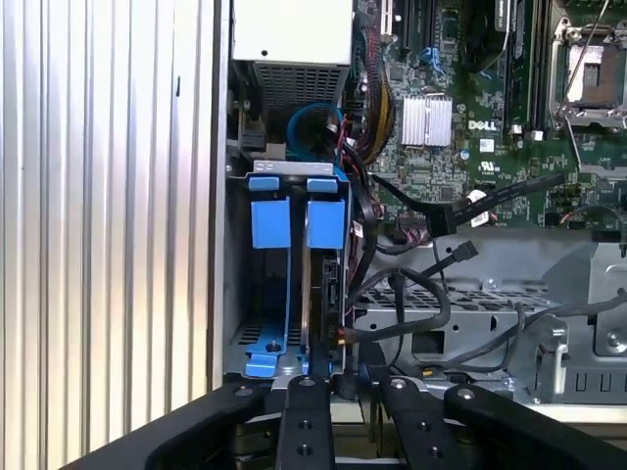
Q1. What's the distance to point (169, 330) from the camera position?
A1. around 369 mm

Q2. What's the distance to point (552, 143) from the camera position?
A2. around 354 mm

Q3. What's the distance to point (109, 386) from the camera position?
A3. around 367 mm

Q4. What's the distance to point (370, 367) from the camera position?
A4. around 134 mm

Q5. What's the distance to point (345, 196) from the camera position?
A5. around 220 mm

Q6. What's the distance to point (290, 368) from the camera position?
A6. around 226 mm

